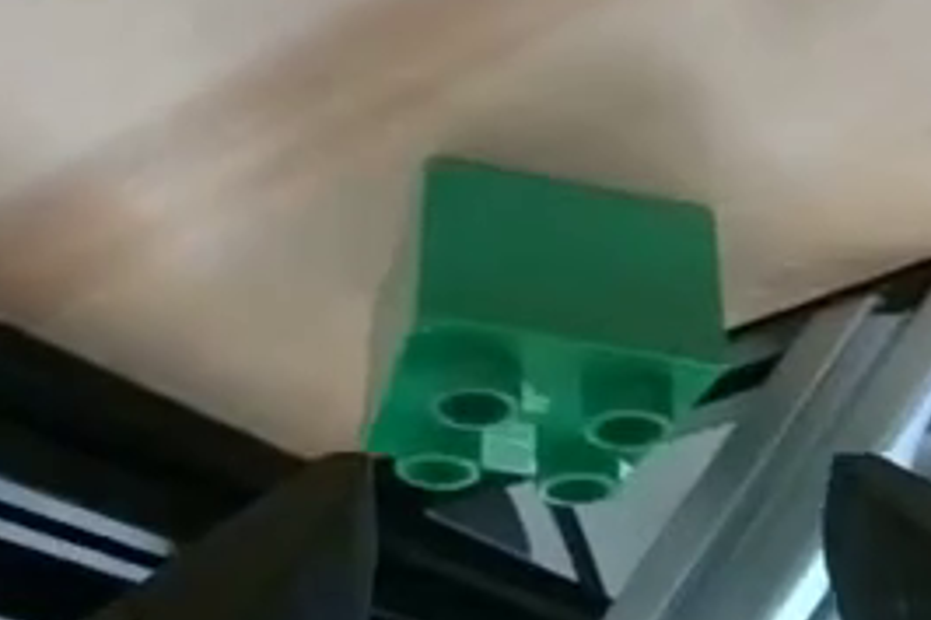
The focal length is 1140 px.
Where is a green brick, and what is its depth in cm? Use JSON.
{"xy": [551, 317], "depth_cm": 11.1}
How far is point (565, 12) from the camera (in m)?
0.100
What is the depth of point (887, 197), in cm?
12.2
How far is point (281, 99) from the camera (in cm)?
11.1
